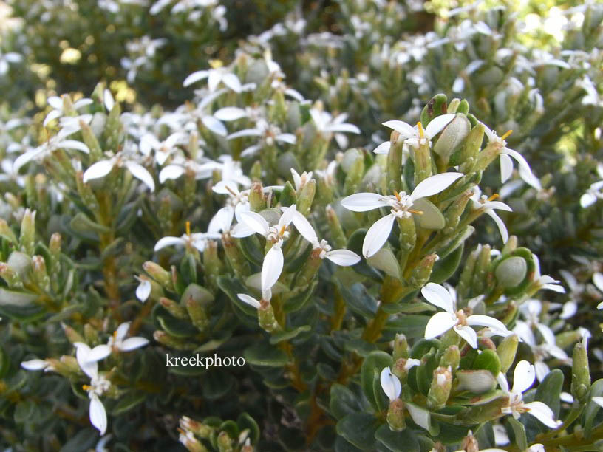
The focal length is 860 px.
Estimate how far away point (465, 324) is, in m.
0.10
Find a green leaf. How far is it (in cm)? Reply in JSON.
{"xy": [373, 374], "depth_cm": 11.1}
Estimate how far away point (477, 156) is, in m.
0.10
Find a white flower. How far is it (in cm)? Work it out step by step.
Location: (394, 205)
Opposite edges: (362, 245), (461, 173)
Apparent span = sqrt((461 - 362)^2 + (245 - 173)^2) = 122 px
True span: about 1.5 cm
Depth = focal length * true span / apparent span = 860 * 1.5 / 122 = 10.6 cm
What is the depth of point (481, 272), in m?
0.12
